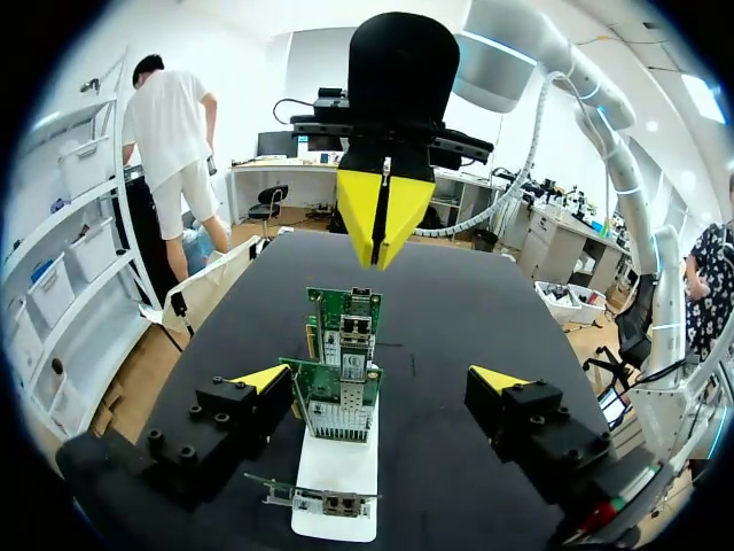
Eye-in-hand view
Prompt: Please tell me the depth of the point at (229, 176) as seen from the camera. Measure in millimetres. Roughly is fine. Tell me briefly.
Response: Close to 2170 mm.

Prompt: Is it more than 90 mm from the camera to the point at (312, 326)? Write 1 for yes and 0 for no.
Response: 1

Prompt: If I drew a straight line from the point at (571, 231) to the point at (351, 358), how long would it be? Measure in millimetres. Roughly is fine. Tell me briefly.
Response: Estimated: 2041 mm.

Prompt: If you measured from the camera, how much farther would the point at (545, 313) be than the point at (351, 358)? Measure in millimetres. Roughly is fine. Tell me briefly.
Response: The point at (545, 313) is farther by 311 mm.

